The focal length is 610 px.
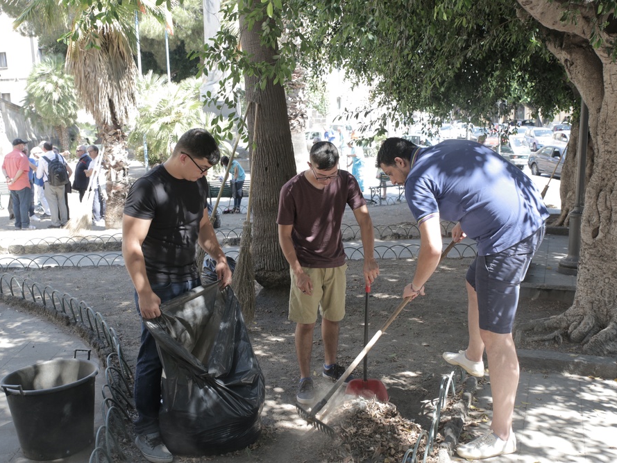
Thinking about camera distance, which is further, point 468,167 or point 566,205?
point 566,205

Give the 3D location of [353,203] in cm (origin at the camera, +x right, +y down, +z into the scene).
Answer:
(31, -19, 410)

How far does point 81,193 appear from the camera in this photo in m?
12.8

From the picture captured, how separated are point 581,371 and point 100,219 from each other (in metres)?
10.5

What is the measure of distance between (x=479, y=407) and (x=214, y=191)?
443 inches

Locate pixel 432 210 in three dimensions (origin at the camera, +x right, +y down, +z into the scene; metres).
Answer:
(0.64, -0.11, 3.12)

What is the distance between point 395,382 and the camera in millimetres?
4359

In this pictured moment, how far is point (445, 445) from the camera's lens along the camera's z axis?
3.27 metres

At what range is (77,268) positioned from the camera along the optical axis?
865 cm

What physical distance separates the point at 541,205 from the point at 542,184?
17.3 m

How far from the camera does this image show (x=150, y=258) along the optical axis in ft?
11.4

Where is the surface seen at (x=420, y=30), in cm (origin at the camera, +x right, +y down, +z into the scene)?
(119, -215, 647)

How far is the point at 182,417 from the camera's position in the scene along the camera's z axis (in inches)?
129

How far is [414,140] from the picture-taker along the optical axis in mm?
25085

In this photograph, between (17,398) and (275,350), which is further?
(275,350)

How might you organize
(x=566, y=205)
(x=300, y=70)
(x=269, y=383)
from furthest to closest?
(x=300, y=70) → (x=566, y=205) → (x=269, y=383)

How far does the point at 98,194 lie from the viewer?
12470 mm

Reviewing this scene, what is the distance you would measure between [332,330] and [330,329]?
0.05 ft

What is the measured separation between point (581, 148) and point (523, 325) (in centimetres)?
270

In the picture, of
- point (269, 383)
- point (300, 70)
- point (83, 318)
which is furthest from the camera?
point (300, 70)

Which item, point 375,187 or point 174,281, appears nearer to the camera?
point 174,281

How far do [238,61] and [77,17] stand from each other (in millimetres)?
4329

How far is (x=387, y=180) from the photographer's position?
52.4 ft
